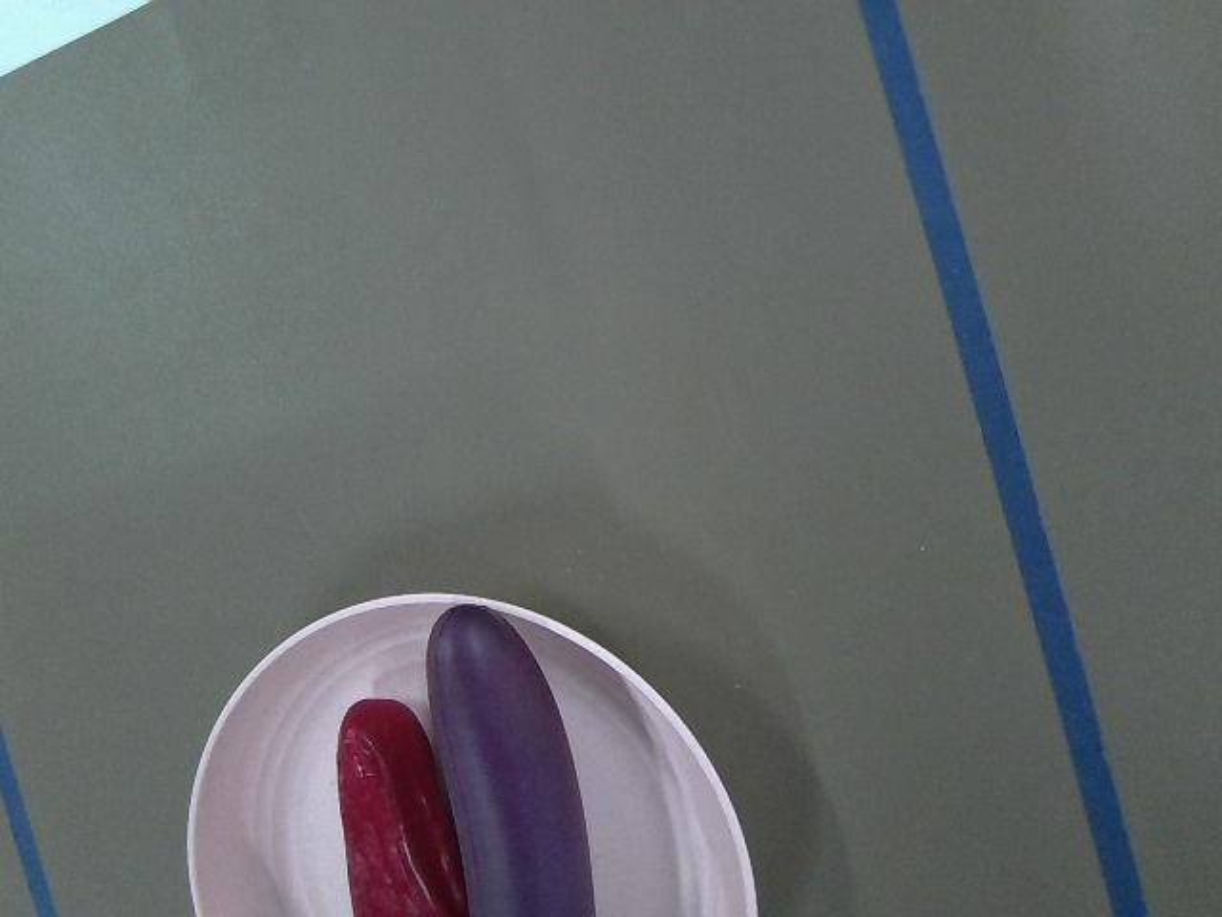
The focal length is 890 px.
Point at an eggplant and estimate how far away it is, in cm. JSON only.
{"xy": [499, 726], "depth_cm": 26.3}
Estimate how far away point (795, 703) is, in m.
0.289
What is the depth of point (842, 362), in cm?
27.8
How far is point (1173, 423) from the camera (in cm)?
25.8
